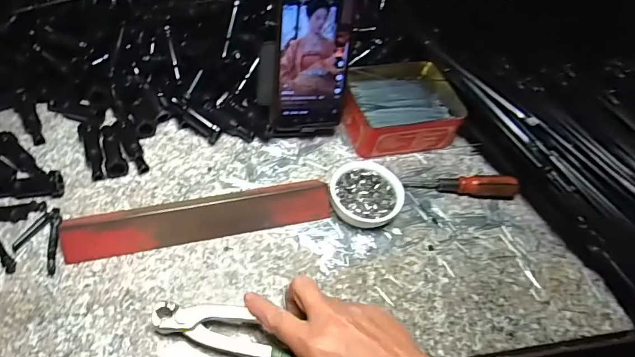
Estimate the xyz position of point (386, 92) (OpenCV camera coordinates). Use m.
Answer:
(0.079, -0.102, 0.552)

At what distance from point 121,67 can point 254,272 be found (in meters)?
0.295

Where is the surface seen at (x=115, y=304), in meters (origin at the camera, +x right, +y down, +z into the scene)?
(-0.177, 0.111, 0.352)

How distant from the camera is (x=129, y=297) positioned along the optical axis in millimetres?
359

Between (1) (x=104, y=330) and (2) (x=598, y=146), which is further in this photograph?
(2) (x=598, y=146)

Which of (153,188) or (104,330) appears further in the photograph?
(153,188)

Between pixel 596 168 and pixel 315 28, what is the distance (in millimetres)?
299

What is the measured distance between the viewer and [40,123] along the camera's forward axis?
452mm

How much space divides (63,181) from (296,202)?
0.243 m

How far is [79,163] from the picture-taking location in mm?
434

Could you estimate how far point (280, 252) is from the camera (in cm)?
41.7

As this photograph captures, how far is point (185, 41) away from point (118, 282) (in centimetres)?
28.3

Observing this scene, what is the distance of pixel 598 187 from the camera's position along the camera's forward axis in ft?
1.499

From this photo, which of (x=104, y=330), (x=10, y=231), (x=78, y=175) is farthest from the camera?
(x=78, y=175)

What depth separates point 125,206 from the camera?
16.34 inches

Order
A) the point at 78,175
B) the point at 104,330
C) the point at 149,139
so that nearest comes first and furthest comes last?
the point at 104,330, the point at 78,175, the point at 149,139

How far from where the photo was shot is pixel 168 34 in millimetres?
481

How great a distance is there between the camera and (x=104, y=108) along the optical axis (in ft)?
1.573

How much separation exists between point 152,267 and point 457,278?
0.292 meters

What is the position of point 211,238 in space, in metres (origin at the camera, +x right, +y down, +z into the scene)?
(-0.104, 0.059, 0.409)

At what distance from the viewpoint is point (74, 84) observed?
1.579 feet

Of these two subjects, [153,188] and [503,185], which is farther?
[503,185]

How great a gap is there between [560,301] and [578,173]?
125 millimetres
